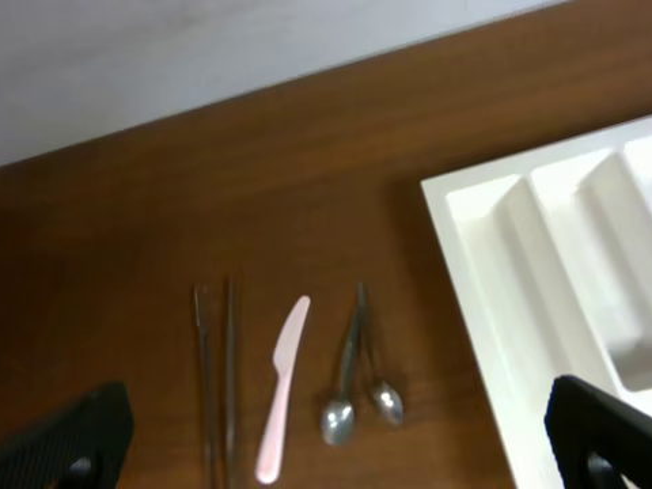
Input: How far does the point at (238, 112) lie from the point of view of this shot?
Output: 57.5 centimetres
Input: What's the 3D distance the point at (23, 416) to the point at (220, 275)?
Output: 26.5 centimetres
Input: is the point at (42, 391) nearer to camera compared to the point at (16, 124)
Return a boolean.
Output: True
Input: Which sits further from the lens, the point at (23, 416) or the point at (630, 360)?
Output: The point at (23, 416)
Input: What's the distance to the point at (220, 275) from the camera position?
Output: 49.4 centimetres
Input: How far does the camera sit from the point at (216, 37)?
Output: 49.7 centimetres
